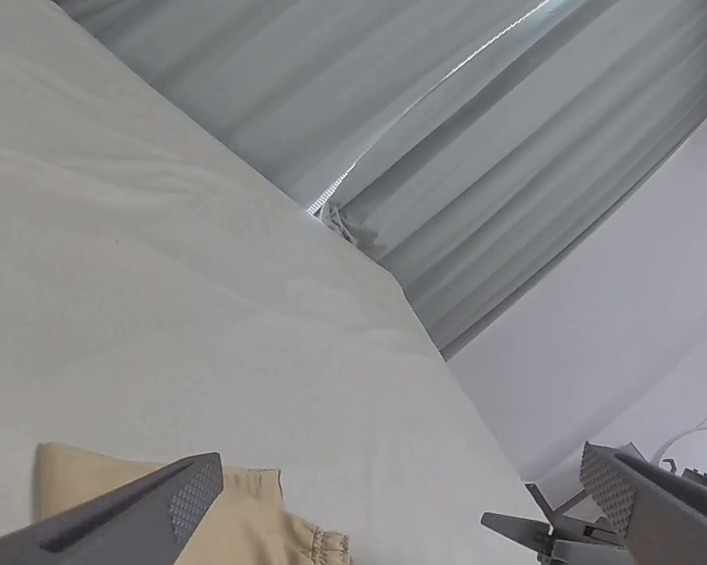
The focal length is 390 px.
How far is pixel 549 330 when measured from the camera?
1.947m

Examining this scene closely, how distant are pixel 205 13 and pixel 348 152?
62.0cm

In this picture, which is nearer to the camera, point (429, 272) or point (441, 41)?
point (441, 41)

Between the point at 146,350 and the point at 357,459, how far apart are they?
0.309 m

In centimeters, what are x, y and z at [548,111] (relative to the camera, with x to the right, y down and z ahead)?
(77.7, -69.2, 134.8)

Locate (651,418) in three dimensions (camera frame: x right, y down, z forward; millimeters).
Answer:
(1815, 871, 1896)

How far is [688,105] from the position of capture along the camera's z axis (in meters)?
1.588

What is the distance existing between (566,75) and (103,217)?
1585 millimetres

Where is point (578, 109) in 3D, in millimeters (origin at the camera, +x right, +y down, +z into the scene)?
(954, -746, 1391)

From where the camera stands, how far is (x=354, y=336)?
841mm

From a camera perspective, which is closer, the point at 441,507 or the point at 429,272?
the point at 441,507

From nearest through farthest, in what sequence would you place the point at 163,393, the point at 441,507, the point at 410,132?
the point at 163,393
the point at 441,507
the point at 410,132

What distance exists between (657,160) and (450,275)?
1.486 m

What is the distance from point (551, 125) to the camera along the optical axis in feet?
4.671

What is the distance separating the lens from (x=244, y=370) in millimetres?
468

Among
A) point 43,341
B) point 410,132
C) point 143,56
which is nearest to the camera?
point 43,341

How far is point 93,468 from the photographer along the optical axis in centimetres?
22.6

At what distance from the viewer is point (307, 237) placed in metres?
1.117

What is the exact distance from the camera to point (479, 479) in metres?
0.780

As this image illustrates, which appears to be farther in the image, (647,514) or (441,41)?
(441,41)

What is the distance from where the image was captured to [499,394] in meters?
1.982

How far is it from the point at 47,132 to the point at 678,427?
9.677 feet

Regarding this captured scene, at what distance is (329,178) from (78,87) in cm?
85.7
